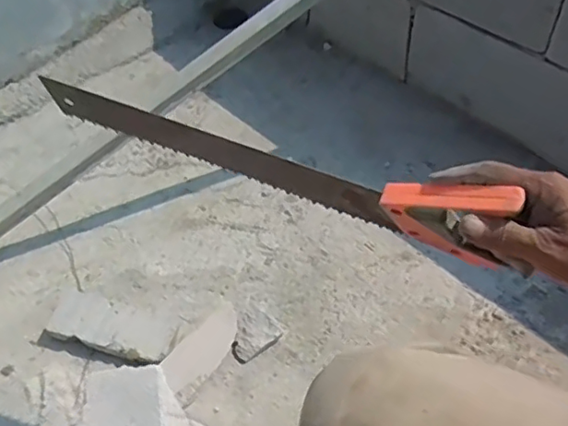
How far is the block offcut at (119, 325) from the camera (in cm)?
91.3
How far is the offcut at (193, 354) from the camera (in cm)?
89.1
